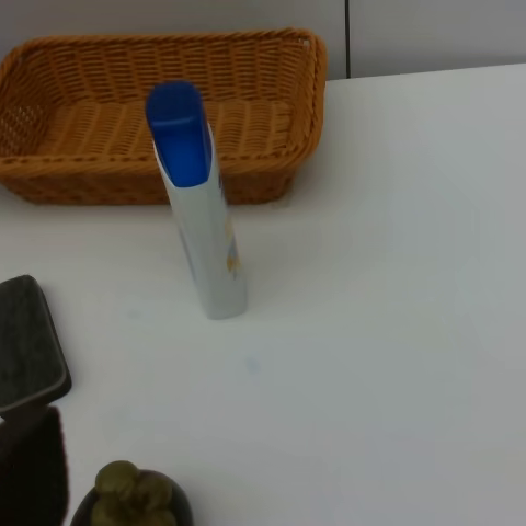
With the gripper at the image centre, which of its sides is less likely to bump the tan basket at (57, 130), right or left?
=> right
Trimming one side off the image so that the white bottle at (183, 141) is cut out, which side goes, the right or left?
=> left
